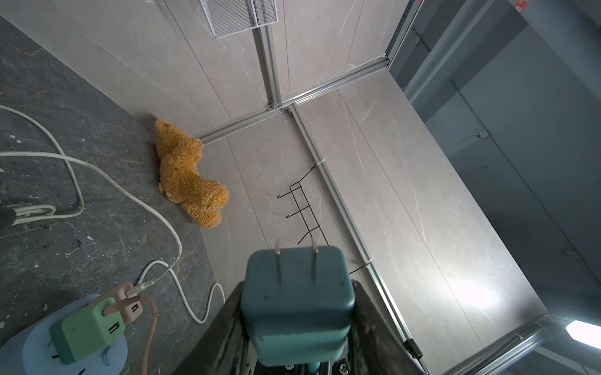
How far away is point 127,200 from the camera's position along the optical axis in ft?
1.397

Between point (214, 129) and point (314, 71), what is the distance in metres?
0.438

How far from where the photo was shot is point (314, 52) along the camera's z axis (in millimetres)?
702

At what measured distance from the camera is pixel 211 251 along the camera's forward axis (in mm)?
715

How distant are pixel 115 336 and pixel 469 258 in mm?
911

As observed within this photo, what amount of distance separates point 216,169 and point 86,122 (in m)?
0.431

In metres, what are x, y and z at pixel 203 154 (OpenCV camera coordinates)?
(-0.381, -0.093, 0.836)

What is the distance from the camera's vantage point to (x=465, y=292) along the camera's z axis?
2.235ft

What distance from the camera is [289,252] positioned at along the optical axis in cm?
8.7

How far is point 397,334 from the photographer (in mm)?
644

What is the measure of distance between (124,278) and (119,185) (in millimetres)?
173

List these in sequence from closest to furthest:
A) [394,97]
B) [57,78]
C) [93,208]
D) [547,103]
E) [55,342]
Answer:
[55,342] → [93,208] → [57,78] → [394,97] → [547,103]

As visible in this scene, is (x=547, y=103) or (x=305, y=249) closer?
(x=305, y=249)

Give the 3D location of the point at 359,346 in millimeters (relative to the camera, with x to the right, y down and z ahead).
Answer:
(21, 54, 73)

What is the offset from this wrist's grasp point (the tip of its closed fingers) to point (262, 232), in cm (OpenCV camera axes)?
(-13.3, 12.7, 65.7)

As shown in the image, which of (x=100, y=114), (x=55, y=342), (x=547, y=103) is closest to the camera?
(x=55, y=342)

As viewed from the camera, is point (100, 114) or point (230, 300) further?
point (100, 114)

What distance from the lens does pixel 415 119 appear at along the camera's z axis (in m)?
0.847

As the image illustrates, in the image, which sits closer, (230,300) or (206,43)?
(230,300)

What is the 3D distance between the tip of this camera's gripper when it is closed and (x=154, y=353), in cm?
40.6

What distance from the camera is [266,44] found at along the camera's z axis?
575mm

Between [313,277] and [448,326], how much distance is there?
83.9 centimetres

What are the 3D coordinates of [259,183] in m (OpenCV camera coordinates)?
(-0.155, 0.016, 0.799)

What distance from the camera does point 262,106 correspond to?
2.760 ft

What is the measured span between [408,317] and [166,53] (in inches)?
38.29

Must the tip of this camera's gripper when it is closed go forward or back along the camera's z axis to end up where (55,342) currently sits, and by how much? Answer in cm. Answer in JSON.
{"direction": "forward", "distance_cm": 10.7}

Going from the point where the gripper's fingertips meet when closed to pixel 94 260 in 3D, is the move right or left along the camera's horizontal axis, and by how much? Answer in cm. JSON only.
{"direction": "left", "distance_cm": 30.2}
